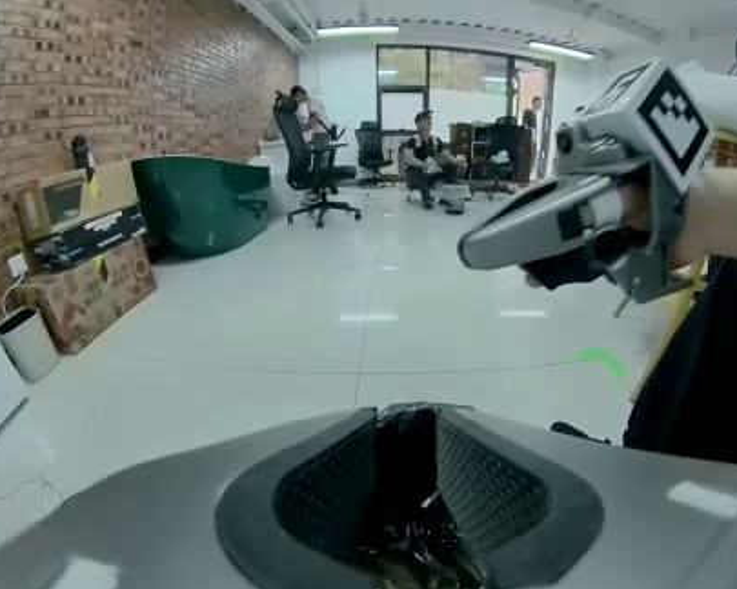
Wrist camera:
Taking depth into account, what's the distance between the spot at pixel [652, 200] and the spot at pixel [559, 48]? A rough figure will do.

Around 6.0 m.

The spot at pixel [286, 84] and the spot at pixel [210, 408]: distance? A rough figure will do.

My estimate is 4.8 m.

Which is further off, the spot at pixel [652, 200] or the spot at pixel [597, 88]?

Farther: the spot at pixel [597, 88]

Work out how far the spot at pixel [210, 408] is from the camera's viewpoint. A rough figure will do.

Maybe 0.7 m.

Given 2 m, is the spot at pixel [286, 84] nearer the camera than that? True or false?

False.

The spot at pixel [370, 46] — depth? A rough figure will do.

3.8 m from the camera.

